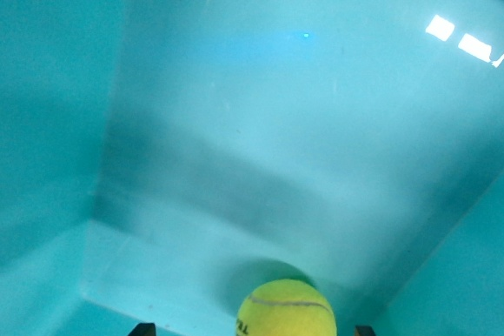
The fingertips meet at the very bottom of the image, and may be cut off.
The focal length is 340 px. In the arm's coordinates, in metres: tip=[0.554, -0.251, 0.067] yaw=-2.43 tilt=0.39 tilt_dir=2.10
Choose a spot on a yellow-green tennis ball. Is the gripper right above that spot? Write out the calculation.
Yellow-green tennis ball: pixel (287, 322)
Spot straight below the gripper: (270, 253)
Gap right in the picture ≈ 0.013 m
Gap up in the picture ≈ -0.014 m
Picture right, in the arm's axes = (cos(yaw), sin(yaw)) = (cos(-2.43), sin(-2.43)) = (-0.757, -0.653)
Picture up, in the arm's axes = (-sin(yaw), cos(yaw)) = (0.653, -0.757)
Move = gap right * picture right + gap up * picture up = 0.013 * (-0.757, -0.653) + (-0.014) * (0.653, -0.757) = (-0.019, 0.002) m
Goal = tip + move = (0.554, -0.251) + (-0.019, 0.002) = (0.535, -0.249) m
Distance to move = sqrt((-0.019)^2 + 0.002^2) = 0.019 m
Lined up (within 0.02 m)? 0.019 < 0.02, so yes
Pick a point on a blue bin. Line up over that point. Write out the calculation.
Blue bin: pixel (200, 151)
Spot straight below the gripper: (270, 253)
Gap right in the picture ≈ -0.038 m
Gap up in the picture ≈ 0.069 m
Picture right, in the arm's axes = (cos(yaw), sin(yaw)) = (cos(-2.43), sin(-2.43)) = (-0.757, -0.653)
Picture up, in the arm's axes = (-sin(yaw), cos(yaw)) = (0.653, -0.757)
Move = gap right * picture right + gap up * picture up = -0.038 * (-0.757, -0.653) + 0.069 * (0.653, -0.757) = (0.074, -0.027) m
Goal = tip + move = (0.554, -0.251) + (0.074, -0.027) = (0.628, -0.278) m
Distance to move = sqrt(0.074^2 + (-0.027)^2) = 0.079 m
Lined up already (within 0.02 m)? 0.079 >= 0.02, so no
